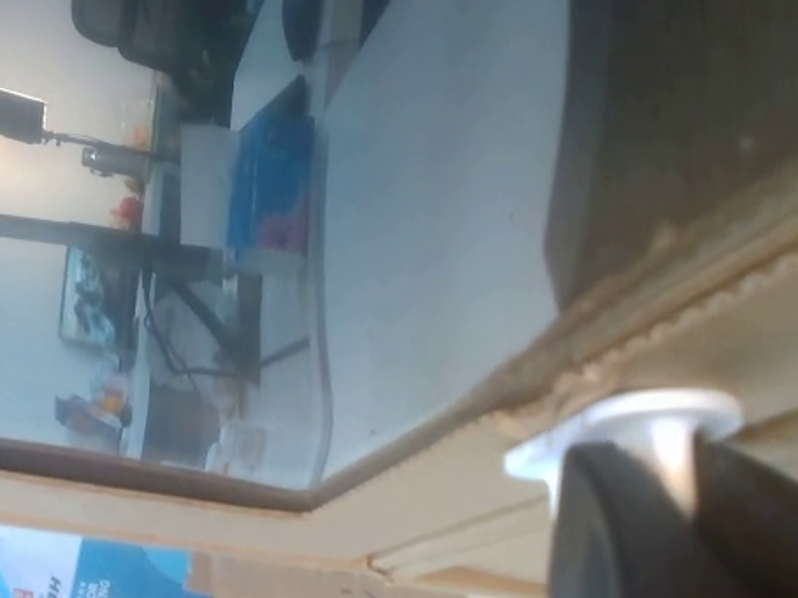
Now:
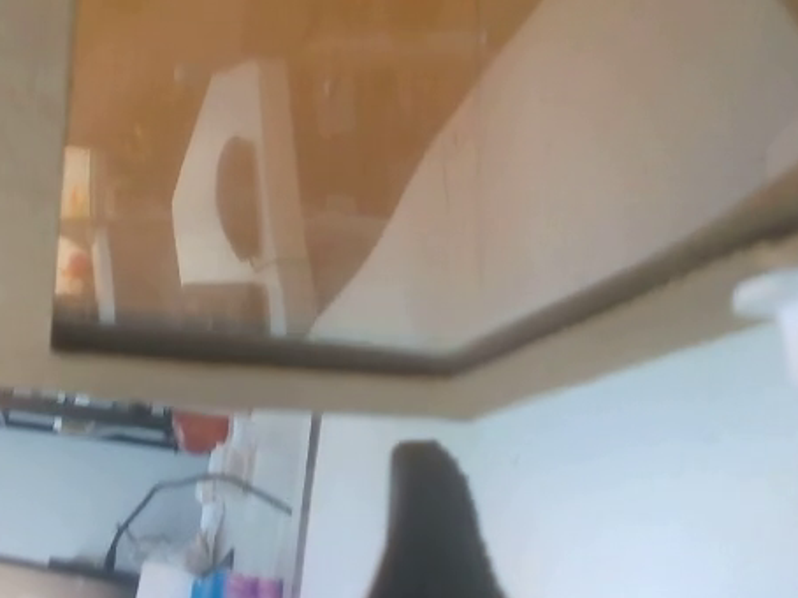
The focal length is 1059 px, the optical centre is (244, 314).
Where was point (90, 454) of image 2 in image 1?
out of view
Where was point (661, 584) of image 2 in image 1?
out of view
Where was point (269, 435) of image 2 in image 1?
out of view
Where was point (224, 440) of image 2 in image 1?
out of view
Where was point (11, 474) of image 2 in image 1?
out of view
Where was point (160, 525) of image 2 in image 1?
out of view
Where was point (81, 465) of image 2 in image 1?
out of view
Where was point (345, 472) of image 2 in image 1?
out of view
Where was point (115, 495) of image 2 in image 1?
out of view
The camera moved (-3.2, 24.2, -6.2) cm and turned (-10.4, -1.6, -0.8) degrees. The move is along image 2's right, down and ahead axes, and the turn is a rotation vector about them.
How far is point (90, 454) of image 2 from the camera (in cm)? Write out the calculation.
Match in image 1: out of view, so can't triangulate
Depth by eye ≈ 283.2 cm
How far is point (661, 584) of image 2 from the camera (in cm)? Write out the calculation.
Match in image 1: out of view, so can't triangulate
Depth by eye ≈ 38.6 cm
